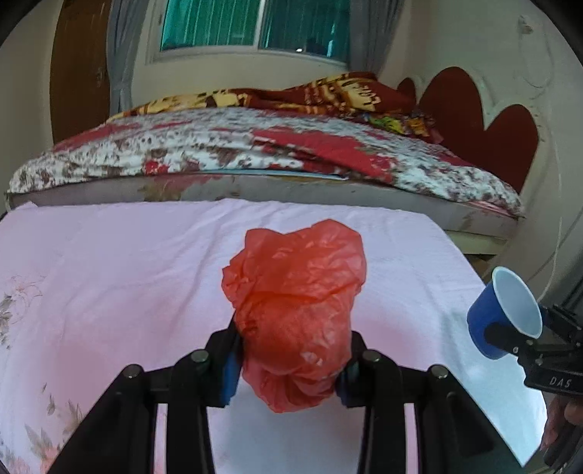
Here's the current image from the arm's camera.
Input: Compare the depth of the surface at 112,197 and the surface at 292,402. Which is farther?
Output: the surface at 112,197
Input: Is the crumpled red plastic bag seen at 298,307 located more distant from the camera compared to the surface at 227,226? Write 1 for yes and 0 for no.
Output: 0
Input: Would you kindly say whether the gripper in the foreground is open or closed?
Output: Closed around an item.
Input: What distance separates the surface at 100,296 from the camera? (Unit: m)
Output: approximately 0.21 m
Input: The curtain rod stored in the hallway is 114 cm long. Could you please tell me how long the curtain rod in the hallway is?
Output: 114 cm
Input: How far off is the pink floral cloth seen at 119,265 from whoever took this picture? (Unit: m)
Output: approximately 0.25 m
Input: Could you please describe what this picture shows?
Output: A black gripper holds a crumpled red item over a pale pink surface, with a patterned bed and a curtained window behind it and a second gripper holding a blue and white object at the right.
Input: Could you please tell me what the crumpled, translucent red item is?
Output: It appears to be a crumpled red plastic bag.
